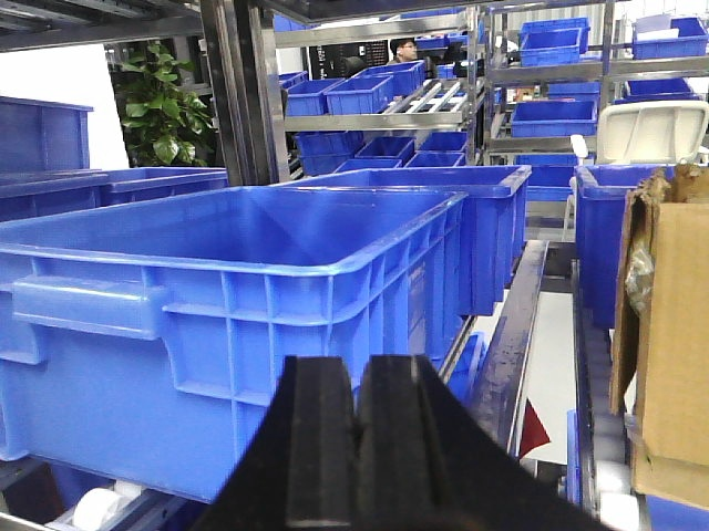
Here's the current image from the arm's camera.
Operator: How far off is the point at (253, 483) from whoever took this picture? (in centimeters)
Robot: It's 7.8 cm away.
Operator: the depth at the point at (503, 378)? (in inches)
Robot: 19.2 in from the camera.
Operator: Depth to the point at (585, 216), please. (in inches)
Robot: Around 26.3 in.
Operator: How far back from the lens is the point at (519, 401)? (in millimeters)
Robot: Around 471 mm.
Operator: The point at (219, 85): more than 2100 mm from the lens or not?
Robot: no
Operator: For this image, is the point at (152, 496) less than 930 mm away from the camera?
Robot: yes
